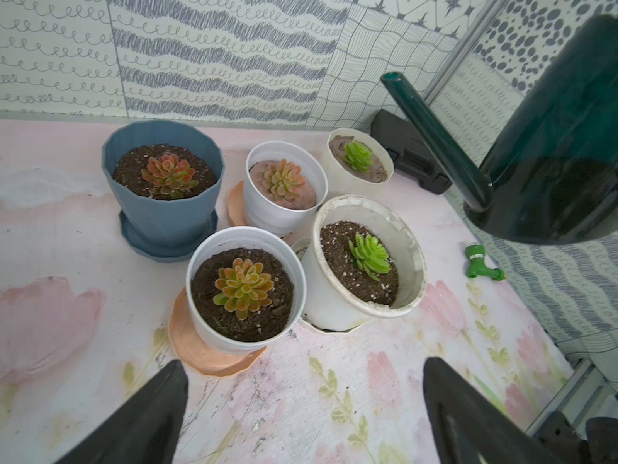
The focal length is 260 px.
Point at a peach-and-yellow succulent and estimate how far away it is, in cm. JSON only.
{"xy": [241, 284], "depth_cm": 28.2}
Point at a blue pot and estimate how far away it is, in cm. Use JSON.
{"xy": [169, 223], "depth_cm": 32.3}
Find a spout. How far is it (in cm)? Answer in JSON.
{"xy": [471, 181], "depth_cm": 22.8}
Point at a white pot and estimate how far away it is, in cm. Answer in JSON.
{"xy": [337, 311], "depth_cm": 33.7}
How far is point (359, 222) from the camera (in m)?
0.414
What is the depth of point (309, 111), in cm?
68.9
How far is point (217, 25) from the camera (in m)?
0.458
